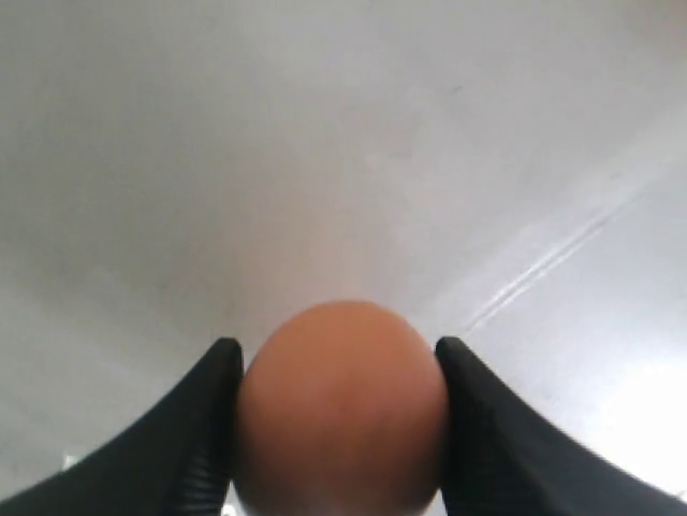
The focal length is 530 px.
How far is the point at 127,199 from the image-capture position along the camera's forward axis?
0.344ft

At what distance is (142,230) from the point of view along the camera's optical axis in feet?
0.358

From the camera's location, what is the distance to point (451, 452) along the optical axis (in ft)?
0.314

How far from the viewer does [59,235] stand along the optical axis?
4.16 inches

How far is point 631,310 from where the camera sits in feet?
0.515

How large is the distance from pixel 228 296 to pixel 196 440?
46mm

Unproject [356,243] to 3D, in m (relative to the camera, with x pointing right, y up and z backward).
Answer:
(0.004, -0.002, -0.123)

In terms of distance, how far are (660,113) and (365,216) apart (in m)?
0.072

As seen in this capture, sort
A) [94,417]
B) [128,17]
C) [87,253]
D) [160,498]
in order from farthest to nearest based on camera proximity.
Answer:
[94,417] > [87,253] > [128,17] > [160,498]

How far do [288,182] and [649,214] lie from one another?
96 mm

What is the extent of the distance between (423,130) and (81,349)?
3.56 inches

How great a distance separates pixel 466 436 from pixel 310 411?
27mm

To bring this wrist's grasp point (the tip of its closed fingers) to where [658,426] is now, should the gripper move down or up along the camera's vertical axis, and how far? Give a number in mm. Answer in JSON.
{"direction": "down", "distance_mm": 36}

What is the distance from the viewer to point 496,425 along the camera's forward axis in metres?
0.081

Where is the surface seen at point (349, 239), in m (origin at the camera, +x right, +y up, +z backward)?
(0.002, -0.001, -0.122)

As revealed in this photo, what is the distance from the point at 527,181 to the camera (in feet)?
0.409

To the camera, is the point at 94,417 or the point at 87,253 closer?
the point at 87,253

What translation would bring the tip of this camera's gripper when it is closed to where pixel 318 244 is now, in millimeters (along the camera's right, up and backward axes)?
(-5, 30, 0)

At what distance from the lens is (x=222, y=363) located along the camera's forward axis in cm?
10.0

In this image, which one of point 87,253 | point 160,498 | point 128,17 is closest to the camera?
point 160,498

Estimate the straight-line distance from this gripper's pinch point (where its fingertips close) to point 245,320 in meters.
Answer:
0.026

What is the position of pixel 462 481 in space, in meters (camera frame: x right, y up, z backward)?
(0.015, -0.031, -0.067)

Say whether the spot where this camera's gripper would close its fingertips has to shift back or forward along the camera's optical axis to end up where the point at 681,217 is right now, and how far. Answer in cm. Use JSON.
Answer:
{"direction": "forward", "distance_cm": 2.2}

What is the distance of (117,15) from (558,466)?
95 mm

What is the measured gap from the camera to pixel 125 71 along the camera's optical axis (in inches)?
3.64

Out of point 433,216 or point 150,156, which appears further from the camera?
point 433,216
